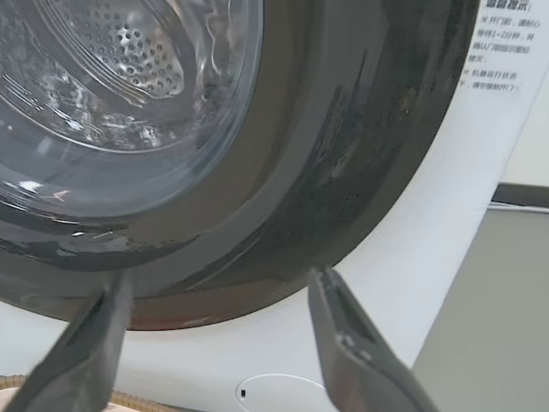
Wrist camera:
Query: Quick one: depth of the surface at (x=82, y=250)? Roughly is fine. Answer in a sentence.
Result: Looking through the camera, the surface at (x=82, y=250) is about 37 centimetres away.
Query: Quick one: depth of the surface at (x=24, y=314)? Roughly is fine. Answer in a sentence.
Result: Looking through the camera, the surface at (x=24, y=314) is about 49 centimetres away.
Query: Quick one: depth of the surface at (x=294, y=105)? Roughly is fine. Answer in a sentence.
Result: Looking through the camera, the surface at (x=294, y=105) is about 27 centimetres away.
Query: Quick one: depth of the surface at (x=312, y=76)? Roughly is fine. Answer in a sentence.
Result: Looking through the camera, the surface at (x=312, y=76) is about 26 centimetres away.
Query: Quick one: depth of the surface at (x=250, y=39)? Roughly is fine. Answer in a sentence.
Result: Looking through the camera, the surface at (x=250, y=39) is about 28 centimetres away.
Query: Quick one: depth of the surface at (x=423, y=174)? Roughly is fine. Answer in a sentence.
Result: Looking through the camera, the surface at (x=423, y=174) is about 33 centimetres away.
